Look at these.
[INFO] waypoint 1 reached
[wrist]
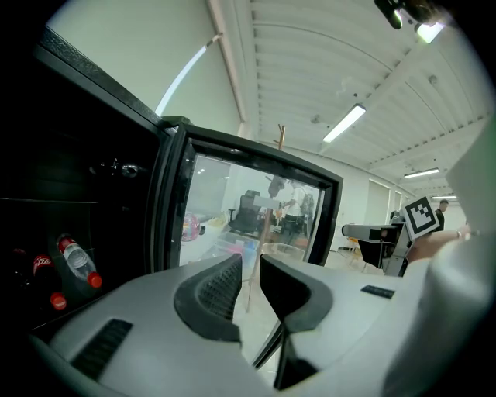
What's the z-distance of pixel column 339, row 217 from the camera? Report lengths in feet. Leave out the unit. 9.7
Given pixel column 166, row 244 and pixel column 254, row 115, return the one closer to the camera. pixel column 166, row 244
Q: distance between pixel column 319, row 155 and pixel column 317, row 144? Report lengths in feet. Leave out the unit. 1.2
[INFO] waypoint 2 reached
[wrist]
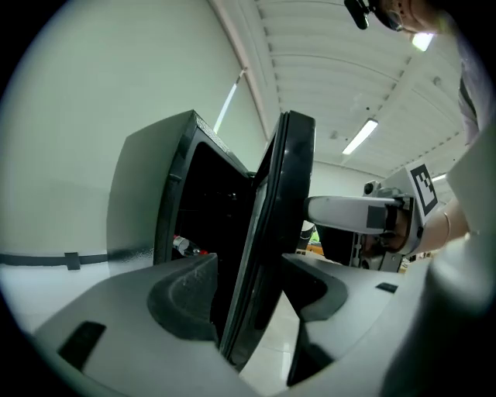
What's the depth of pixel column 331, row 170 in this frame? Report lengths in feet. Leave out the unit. 10.5
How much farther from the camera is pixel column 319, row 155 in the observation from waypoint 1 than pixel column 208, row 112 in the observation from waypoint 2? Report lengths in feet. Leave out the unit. 7.7
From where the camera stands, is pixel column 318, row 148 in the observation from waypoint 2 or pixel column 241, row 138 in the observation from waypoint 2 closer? pixel column 241, row 138 in the observation from waypoint 2
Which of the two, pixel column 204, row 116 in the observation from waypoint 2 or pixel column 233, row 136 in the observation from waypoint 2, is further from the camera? pixel column 233, row 136 in the observation from waypoint 2
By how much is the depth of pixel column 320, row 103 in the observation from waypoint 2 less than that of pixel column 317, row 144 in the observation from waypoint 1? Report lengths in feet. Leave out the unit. 4.6
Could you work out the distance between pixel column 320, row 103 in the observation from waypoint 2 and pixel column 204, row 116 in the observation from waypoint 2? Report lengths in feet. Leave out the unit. 6.8
